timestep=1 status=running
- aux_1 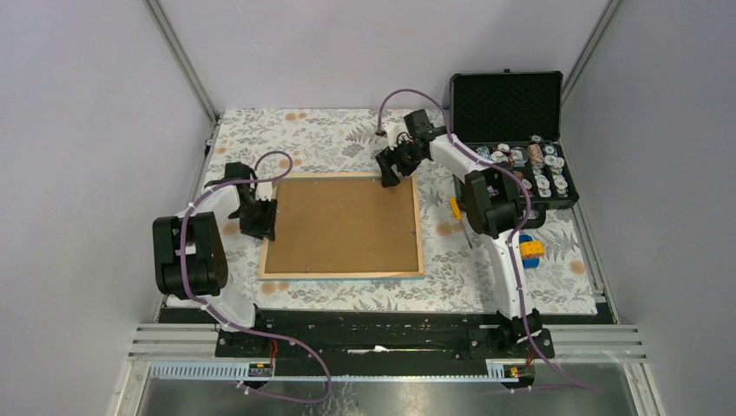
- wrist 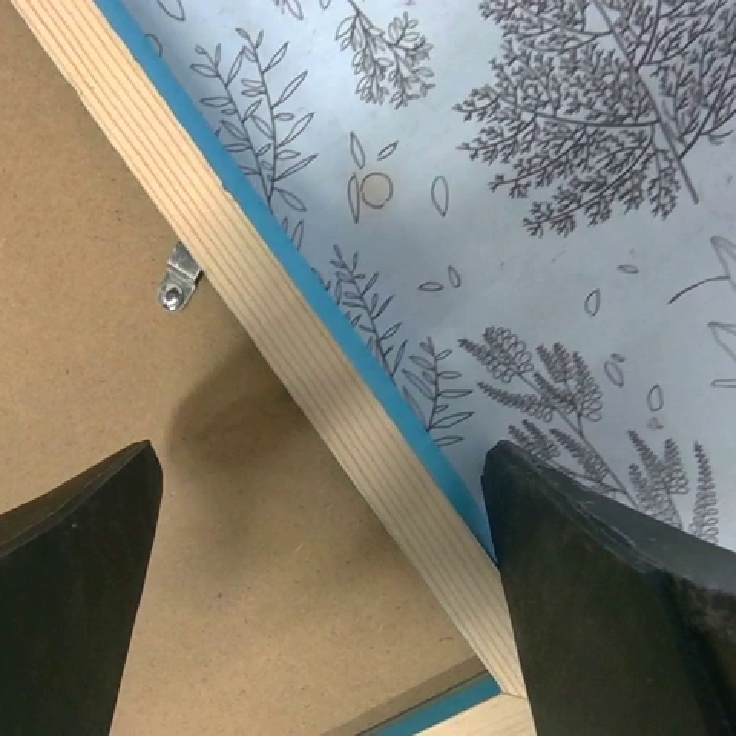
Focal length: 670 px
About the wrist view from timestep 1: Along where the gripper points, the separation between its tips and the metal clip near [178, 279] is 35mm.
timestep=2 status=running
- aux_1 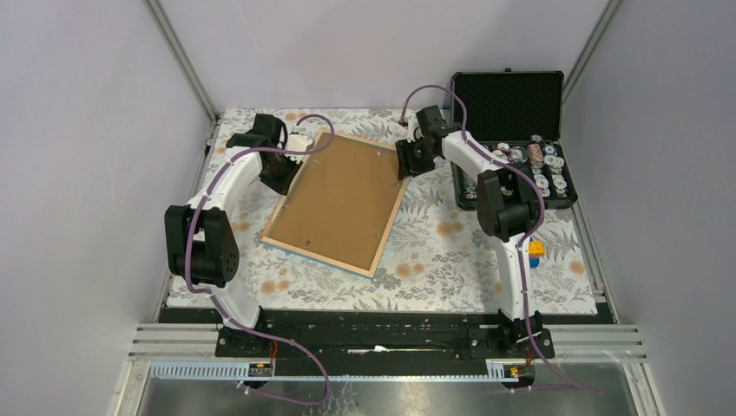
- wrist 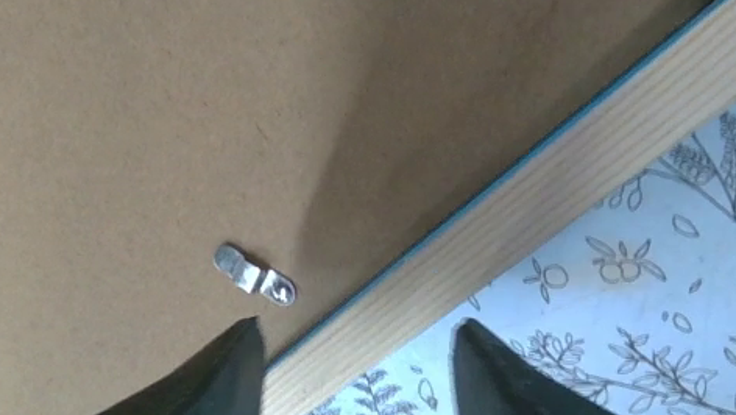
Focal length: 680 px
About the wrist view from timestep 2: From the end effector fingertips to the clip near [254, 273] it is 40mm.
